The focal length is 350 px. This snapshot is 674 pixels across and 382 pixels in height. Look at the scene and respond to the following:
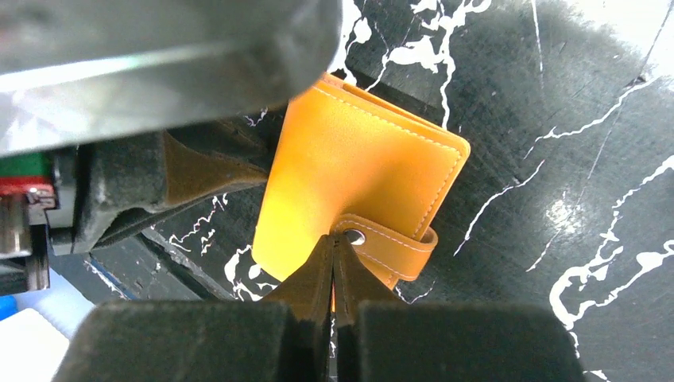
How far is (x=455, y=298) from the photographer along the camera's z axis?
6.43 inches

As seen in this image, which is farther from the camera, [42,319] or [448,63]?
[42,319]

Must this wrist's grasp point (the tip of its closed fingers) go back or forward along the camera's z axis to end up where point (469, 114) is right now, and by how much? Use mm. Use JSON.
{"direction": "back", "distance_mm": 19}

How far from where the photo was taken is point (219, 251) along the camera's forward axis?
22.2 cm

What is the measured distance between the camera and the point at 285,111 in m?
0.163

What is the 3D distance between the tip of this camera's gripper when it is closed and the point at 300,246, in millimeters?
25

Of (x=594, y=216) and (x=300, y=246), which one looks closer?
(x=594, y=216)

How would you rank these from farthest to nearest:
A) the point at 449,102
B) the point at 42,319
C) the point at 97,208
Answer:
the point at 42,319, the point at 449,102, the point at 97,208

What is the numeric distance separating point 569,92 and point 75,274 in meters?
0.406

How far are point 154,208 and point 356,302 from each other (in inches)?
1.77

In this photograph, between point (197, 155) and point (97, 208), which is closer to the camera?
point (97, 208)

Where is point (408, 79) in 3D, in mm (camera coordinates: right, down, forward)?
(28, -45, 134)

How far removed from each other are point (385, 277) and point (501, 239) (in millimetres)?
51

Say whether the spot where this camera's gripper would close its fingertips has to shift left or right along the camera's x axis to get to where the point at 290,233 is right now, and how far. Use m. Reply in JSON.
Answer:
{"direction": "left", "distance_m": 0.021}

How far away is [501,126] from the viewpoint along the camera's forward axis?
0.416 feet

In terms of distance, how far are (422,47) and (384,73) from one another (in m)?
0.017

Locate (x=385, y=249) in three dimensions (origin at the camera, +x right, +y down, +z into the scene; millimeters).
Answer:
(20, 23, 143)

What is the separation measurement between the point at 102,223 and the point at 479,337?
2.70 inches

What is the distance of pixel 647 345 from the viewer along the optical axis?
0.135 meters

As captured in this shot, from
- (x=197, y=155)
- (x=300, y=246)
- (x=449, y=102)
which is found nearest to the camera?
(x=197, y=155)

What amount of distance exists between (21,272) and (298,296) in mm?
91

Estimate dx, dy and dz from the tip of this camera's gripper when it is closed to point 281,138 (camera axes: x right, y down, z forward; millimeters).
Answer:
(-23, -44, 4)

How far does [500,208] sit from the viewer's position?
0.454 feet

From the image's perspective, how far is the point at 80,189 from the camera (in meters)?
0.063

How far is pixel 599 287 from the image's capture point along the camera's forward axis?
0.440 feet

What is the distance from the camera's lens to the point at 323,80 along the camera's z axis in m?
0.139

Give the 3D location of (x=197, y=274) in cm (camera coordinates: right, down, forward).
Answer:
(-10.0, 5.7, 24.5)
